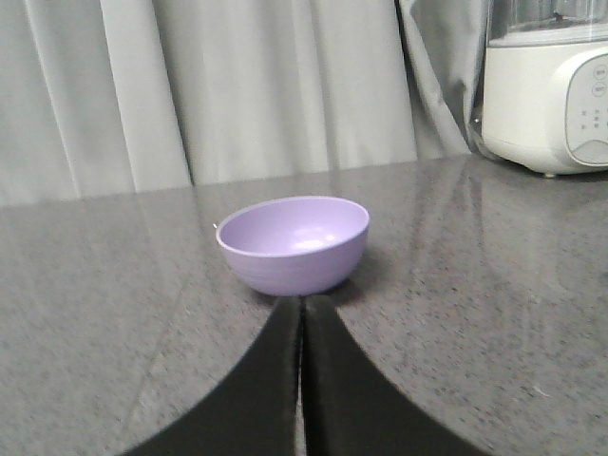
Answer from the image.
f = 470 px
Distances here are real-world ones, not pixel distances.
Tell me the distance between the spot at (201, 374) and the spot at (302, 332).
Somewhere around 25.3 cm.
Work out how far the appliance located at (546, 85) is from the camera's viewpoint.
The depth is 57.6 cm.
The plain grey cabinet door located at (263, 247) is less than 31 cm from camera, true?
I can't tell, because I don't see any plain grey cabinet door.
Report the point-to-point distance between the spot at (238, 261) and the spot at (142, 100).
46.8 cm
